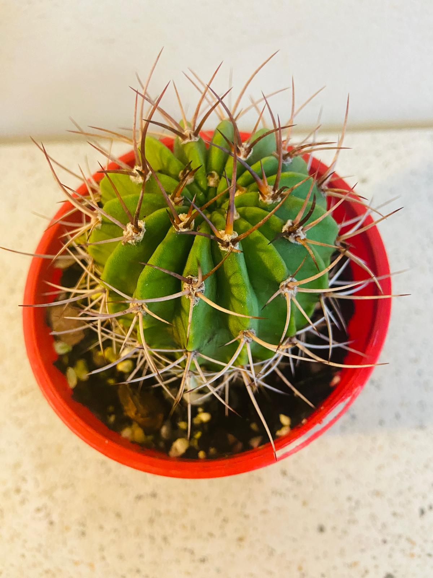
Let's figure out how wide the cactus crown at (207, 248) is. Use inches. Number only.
3.5

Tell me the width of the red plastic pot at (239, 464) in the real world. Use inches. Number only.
4.7

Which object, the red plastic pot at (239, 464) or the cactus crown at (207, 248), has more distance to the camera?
red plastic pot

